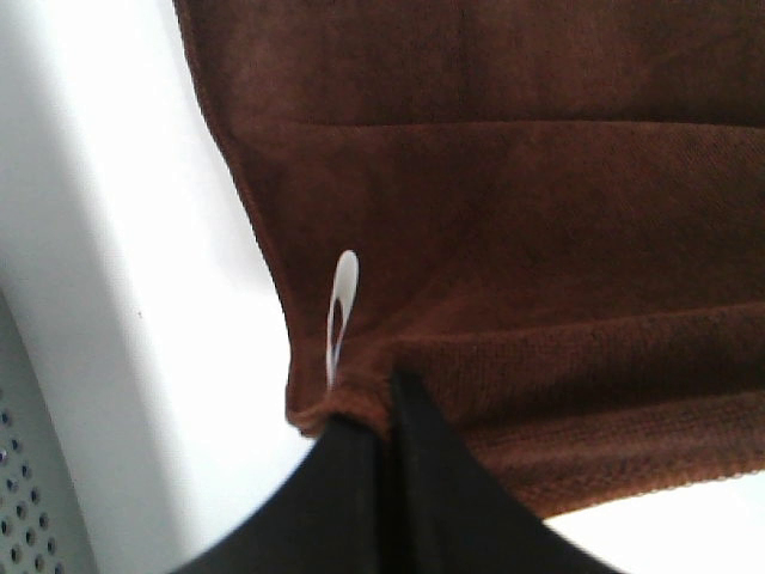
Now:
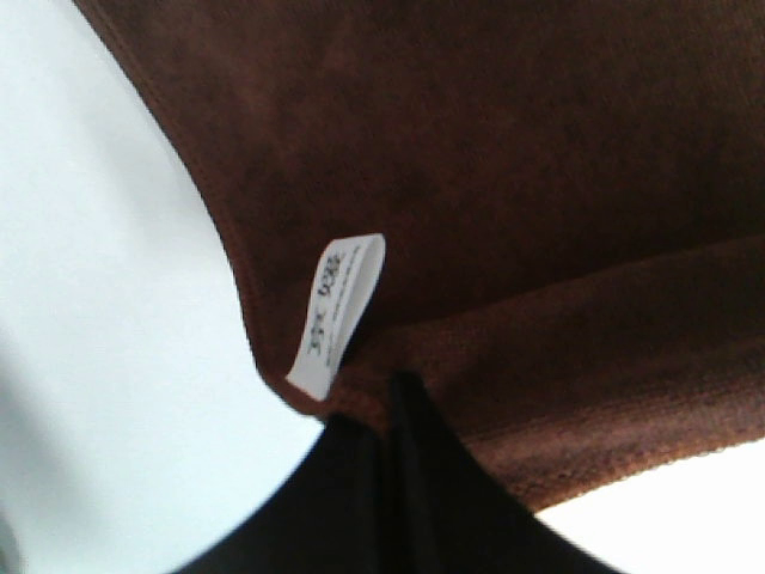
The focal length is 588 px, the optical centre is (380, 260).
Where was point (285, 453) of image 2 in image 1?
out of view
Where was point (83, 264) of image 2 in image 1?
[264, 468]
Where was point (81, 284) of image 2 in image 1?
[259, 481]
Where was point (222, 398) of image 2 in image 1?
out of view
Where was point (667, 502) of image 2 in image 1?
out of view
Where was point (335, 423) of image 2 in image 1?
on the gripper
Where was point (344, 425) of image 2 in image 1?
on the gripper
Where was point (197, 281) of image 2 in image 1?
hidden
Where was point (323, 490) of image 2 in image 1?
on the gripper
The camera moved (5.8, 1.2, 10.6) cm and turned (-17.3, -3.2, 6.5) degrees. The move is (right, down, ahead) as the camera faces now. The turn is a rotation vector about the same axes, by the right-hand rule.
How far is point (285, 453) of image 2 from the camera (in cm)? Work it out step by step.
In image 1: out of view, so can't triangulate
Depth ≈ 20.4 cm
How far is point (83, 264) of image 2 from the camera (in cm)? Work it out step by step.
In image 1: (264, 468)
Lens distortion: small
Corrected for the turn = (264, 468) rotated by (17.3, 3.2, -6.5) degrees = (317, 291)
Disparity in x = 317 - 83 = 234 px
Pixels from centre = 317 - 380 = -63 px
Depth = (focal length · move right - pixels from centre · move ahead) / disparity = (588 · 5.8 - (-63) · 10.6) / 234 = (3410.4 - (-667.8)) / 234 = 4078.2 / 234 = 17.4 cm
